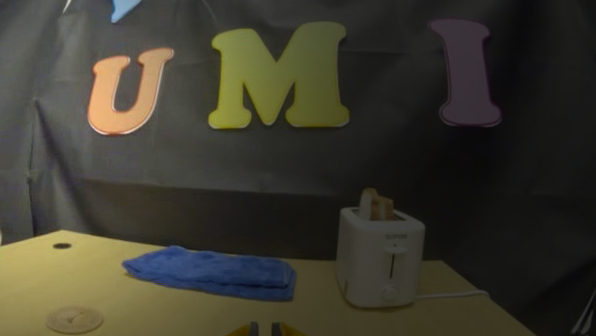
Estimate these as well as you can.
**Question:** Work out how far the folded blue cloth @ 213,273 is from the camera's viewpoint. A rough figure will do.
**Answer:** About 57 centimeters.

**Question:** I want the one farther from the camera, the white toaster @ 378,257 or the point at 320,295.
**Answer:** The point at 320,295.

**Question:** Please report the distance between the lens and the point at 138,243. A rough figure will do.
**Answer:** About 78 centimeters.

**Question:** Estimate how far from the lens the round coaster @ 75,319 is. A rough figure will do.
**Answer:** About 33 centimeters.

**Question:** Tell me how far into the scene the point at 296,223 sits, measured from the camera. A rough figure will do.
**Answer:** About 74 centimeters.

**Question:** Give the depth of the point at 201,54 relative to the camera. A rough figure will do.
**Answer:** About 81 centimeters.

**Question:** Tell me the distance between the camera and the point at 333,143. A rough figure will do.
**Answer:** About 72 centimeters.

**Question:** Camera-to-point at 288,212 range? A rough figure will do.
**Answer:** About 74 centimeters.

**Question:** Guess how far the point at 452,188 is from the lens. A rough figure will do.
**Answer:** About 66 centimeters.

